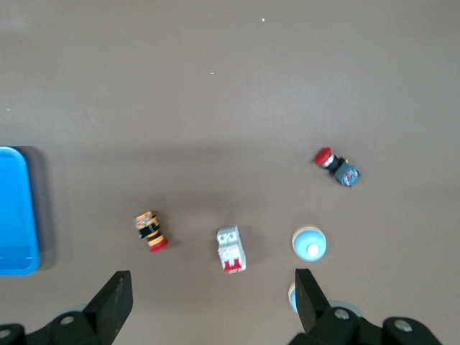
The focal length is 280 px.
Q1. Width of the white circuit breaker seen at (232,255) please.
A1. Measured across, the white circuit breaker seen at (232,255) comes to 4.2 cm.

